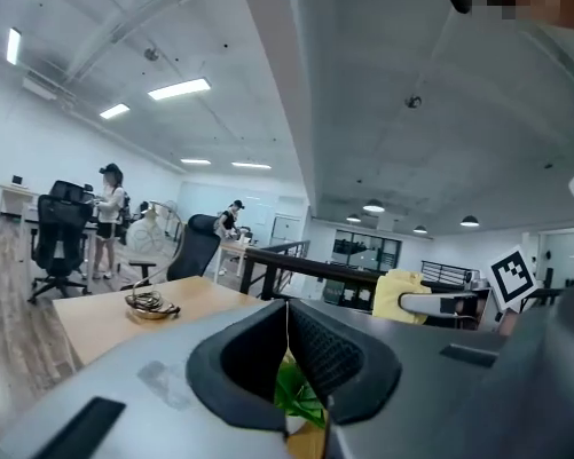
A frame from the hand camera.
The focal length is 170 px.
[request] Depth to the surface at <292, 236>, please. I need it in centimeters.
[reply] The camera is 540.0 cm from the surface at <292, 236>.
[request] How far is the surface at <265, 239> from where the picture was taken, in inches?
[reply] Estimated at 210.2 in.
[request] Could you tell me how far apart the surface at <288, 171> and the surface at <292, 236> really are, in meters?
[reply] About 2.137 m, straight-line.
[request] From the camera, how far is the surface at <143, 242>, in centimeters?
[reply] Depth: 44.7 cm.
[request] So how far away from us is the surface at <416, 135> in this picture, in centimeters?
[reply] 261.7 cm from the camera.
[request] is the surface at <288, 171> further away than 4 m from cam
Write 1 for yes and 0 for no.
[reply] 1
